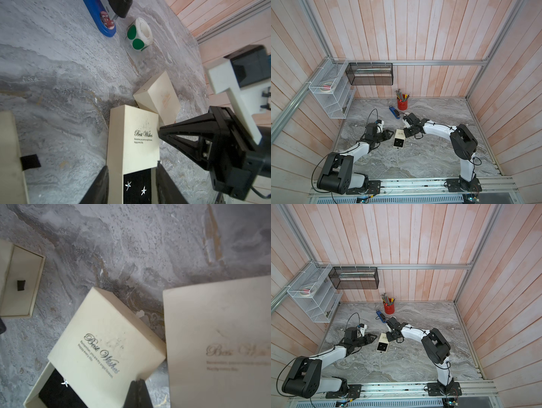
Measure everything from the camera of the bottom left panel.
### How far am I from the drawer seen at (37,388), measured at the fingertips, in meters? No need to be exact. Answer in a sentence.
The separation between the fingertips and the drawer seen at (37,388) measures 0.15 meters.

